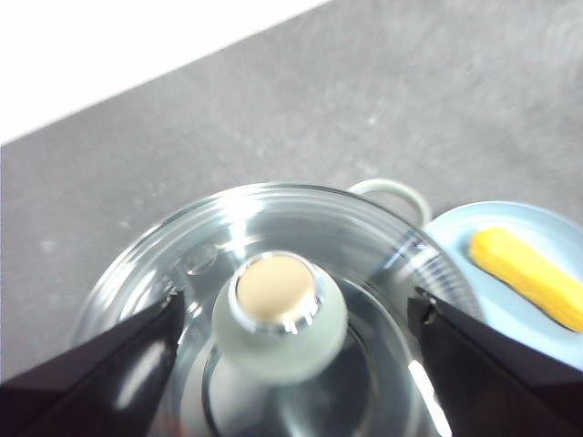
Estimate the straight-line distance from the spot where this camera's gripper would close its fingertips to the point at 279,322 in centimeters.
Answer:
6.4

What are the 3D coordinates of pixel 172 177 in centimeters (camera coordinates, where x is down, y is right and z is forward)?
(-4.9, -15.0, 49.5)

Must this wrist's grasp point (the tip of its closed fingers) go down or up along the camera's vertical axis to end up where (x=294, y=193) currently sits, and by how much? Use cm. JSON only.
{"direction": "up", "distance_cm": 4.5}

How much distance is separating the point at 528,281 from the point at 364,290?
16.2cm

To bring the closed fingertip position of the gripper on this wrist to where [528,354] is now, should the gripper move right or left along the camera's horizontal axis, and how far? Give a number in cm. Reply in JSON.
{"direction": "right", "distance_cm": 4.9}

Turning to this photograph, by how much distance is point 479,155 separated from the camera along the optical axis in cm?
49.8

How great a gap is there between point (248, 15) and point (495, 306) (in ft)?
1.814

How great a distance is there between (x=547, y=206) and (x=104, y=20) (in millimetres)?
574

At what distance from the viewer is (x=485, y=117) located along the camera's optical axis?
1.754 feet

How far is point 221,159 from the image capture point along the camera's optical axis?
510 mm

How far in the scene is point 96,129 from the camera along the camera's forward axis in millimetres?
552

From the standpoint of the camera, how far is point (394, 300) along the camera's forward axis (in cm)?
30.6

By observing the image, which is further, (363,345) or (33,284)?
(33,284)

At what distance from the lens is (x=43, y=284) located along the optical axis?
1.381 feet

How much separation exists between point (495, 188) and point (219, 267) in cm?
33.5

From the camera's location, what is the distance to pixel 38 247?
17.62 inches

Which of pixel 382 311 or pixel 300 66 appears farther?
pixel 300 66

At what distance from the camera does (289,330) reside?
19.6 centimetres

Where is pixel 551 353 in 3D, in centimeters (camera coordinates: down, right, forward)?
(11.7, 21.9, 35.9)

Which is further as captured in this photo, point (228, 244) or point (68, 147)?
point (68, 147)

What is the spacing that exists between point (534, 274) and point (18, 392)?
1.302 feet

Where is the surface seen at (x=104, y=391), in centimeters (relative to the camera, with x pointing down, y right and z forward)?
(3.6, -4.0, 8.6)

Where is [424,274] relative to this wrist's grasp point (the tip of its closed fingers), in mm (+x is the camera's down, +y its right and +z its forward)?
(9, 82, 137)

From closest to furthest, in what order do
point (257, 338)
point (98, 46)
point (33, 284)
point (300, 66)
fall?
point (257, 338), point (33, 284), point (98, 46), point (300, 66)

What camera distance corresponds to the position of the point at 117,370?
9.0 cm

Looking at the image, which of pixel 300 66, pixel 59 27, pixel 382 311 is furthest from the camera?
pixel 300 66

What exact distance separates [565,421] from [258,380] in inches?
6.25
